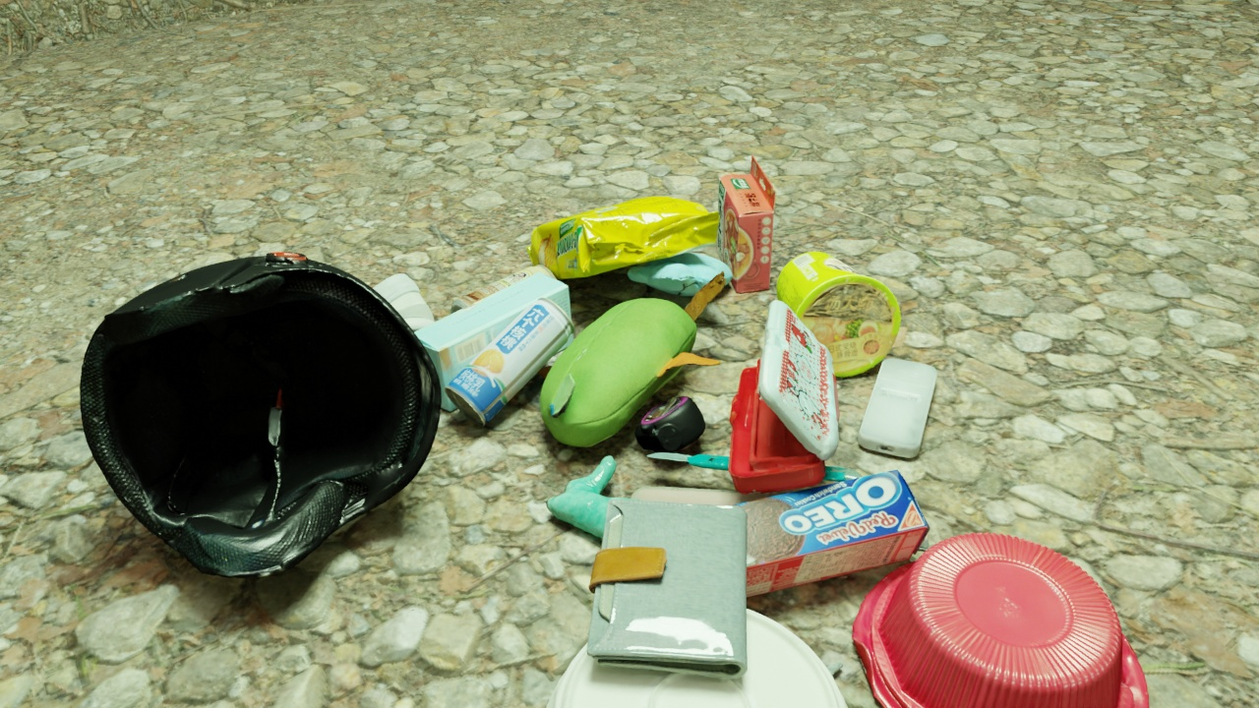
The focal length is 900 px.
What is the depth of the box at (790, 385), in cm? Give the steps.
Edges: (781, 300), (776, 491)
True span ~ 16.0 cm
Apparent span = sqrt((781 - 776)**2 + (491 - 300)**2) = 191 px
Distance = focal length * true span / apparent span = 900 * 16.0 / 191 = 75.4 cm
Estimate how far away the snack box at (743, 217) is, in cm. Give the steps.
Edges: (752, 157), (749, 292)
True span ~ 16.2 cm
Apparent span = sqrt((752 - 749)**2 + (292 - 157)**2) = 135 px
Distance = focal length * true span / apparent span = 900 * 16.2 / 135 = 108.0 cm
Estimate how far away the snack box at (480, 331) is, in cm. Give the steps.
Edges: (440, 393), (569, 288)
True span ~ 17.3 cm
Apparent span = sqrt((569 - 440)**2 + (393 - 288)**2) = 166 px
Distance = focal length * true span / apparent span = 900 * 17.3 / 166 = 93.8 cm
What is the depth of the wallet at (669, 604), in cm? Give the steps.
Edges: (668, 502), (668, 670)
True span ~ 11.3 cm
Apparent span = 670 - 502 = 168 px
Distance = focal length * true span / apparent span = 900 * 11.3 / 168 = 60.5 cm
